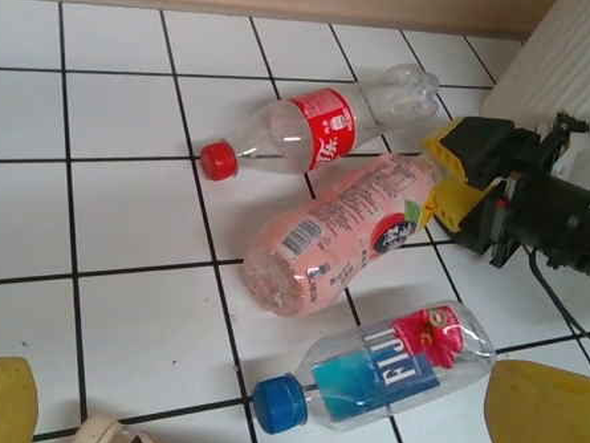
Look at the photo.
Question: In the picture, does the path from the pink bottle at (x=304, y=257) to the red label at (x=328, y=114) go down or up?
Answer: Up

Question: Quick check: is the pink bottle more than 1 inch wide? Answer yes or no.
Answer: Yes

